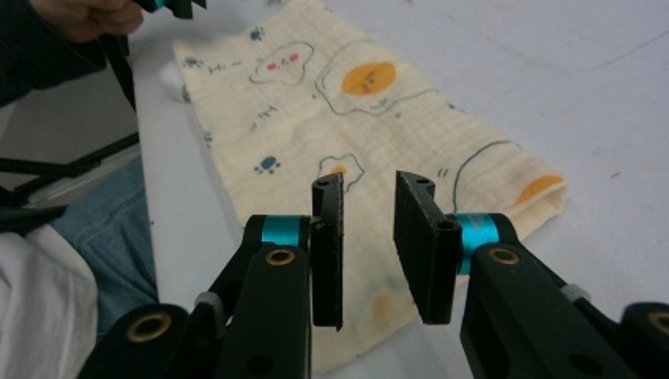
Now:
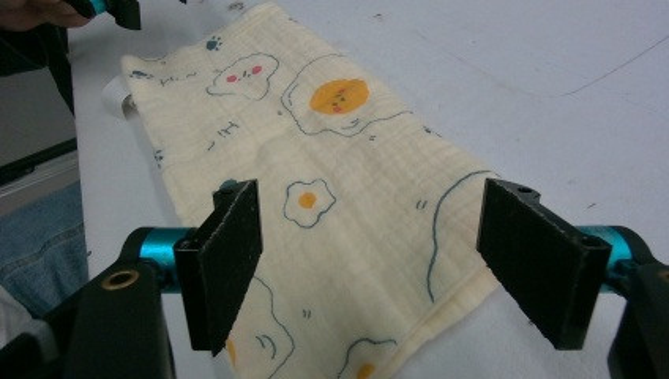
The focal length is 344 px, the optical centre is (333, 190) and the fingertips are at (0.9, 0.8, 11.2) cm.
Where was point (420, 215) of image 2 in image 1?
[441, 182]
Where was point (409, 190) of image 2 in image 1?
[432, 160]
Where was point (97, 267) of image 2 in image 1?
[159, 234]
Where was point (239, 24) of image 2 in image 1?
[279, 15]
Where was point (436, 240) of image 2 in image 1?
[455, 203]
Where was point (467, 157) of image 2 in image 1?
[489, 129]
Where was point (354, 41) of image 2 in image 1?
[384, 27]
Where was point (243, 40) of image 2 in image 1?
[283, 30]
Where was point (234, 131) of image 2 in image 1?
[273, 114]
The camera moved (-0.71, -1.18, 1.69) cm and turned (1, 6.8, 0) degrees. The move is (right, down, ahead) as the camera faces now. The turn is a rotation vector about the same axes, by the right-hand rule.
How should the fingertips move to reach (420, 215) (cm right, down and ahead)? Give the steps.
Match in image 1: (441, 182)
Lens distortion: small
With the camera's turn undone = (441, 182) rotated by (-1, -6.8, 0) degrees = (398, 188)
Parallax in y = 188 - 215 = -27 px
Pixels from centre = 188 - 190 = -2 px
Depth = (focal length * move down - pixels from centre * move ahead) / parallax = (344 * (-1.18) - (-2) * 1.69) / (-27) = (-405.92 - (-3.38)) / (-27) = -402.54 / (-27) = 14.9 cm
Right of the camera = (x - centre x) * depth / focal length = (420 - 333) * 14.9 / 344 = 3.8 cm
Down from the camera = (y - centre y) * depth / focal length = (215 - 190) * 14.9 / 344 = 1.1 cm
Offset = (right, down, depth) - fingertips = (3.8, 1.1, 14.9) - (0.9, 0.8, 11.2) = (2.9, 0.3, 3.7) cm
Is that point where the fingertips would close? no
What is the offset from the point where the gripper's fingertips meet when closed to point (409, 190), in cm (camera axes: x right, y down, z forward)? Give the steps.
Match in image 1: (432, 160)
Lens distortion: small
With the camera's turn undone = (432, 160) rotated by (-1, -6.8, 0) degrees = (389, 167)
Parallax in y = 167 - 190 = -23 px
Pixels from centre = 167 - 190 = -23 px
Depth = (focal length * move down - pixels from centre * move ahead) / parallax = (344 * (-1.18) - (-23) * 1.69) / (-23) = (-405.92 - (-38.87)) / (-23) = -367.05 / (-23) = 16.0 cm
Right of the camera = (x - centre x) * depth / focal length = (409 - 333) * 16.0 / 344 = 3.5 cm
Down from the camera = (y - centre y) * depth / focal length = (190 - 190) * 16.0 / 344 = 0.0 cm
Offset = (right, down, depth) - fingertips = (3.5, 0.0, 16.0) - (0.9, 0.8, 11.2) = (2.6, -0.8, 4.8) cm
Is that point where the fingertips would close? no
